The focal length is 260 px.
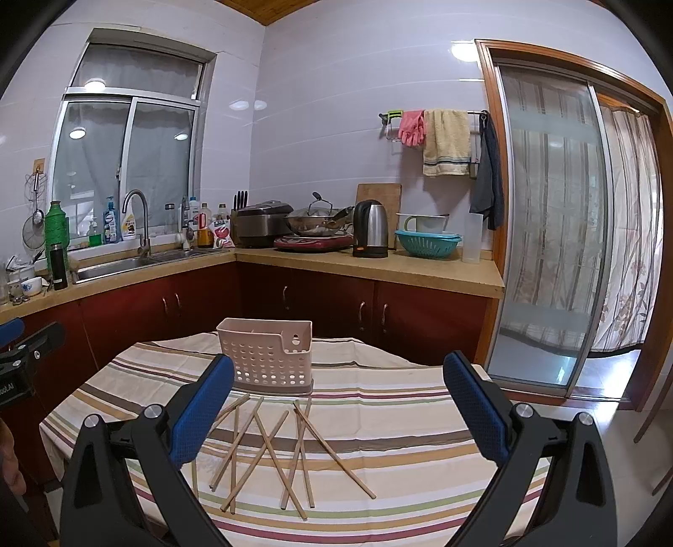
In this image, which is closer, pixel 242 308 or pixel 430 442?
pixel 430 442

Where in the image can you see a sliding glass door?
(547,235)

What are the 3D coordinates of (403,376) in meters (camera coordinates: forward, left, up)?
(0.566, -0.154, -0.216)

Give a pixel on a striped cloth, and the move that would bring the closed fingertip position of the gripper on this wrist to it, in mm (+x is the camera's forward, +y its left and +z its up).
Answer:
[399, 420], offset (293, -114, -217)

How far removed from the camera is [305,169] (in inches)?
61.55

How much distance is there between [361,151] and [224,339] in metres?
1.292

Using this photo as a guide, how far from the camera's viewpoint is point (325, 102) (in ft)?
4.518

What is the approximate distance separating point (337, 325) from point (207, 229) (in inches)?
39.56

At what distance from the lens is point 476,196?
100.5 cm

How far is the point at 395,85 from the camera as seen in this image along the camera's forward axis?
3.721ft

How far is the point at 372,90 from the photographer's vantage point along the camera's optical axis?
120.8 centimetres

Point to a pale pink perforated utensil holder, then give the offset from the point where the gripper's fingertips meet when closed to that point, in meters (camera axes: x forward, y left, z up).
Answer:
(269, 357), offset (0.340, 0.132, -0.105)

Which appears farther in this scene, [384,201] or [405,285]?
[384,201]

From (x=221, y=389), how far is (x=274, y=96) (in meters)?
2.146

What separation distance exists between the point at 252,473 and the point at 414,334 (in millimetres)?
659

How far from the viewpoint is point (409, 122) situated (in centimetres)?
106.2

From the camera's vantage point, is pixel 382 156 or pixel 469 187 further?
pixel 382 156

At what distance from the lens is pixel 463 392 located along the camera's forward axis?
0.091m

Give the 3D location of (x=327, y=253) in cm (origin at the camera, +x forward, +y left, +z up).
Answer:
(111.3, 4.4, 13.0)

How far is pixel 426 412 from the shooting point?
1.440ft
